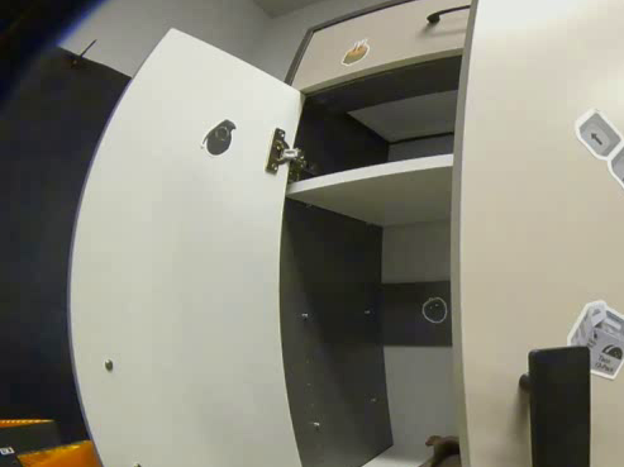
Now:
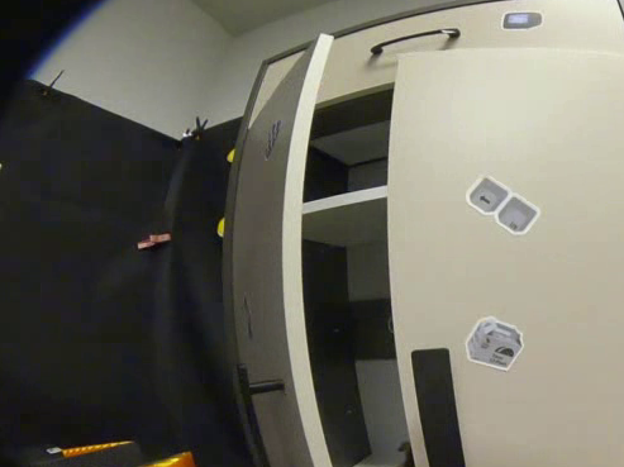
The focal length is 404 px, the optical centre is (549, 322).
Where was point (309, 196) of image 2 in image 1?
[345, 165]
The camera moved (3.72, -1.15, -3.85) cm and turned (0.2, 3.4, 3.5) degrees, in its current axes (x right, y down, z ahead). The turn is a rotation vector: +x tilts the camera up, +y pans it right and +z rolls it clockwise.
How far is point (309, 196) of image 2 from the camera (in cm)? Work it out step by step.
Same point in image 1: (345, 165)
Lens distortion: too large to triangulate
Depth by eye ≈ 54.6 cm
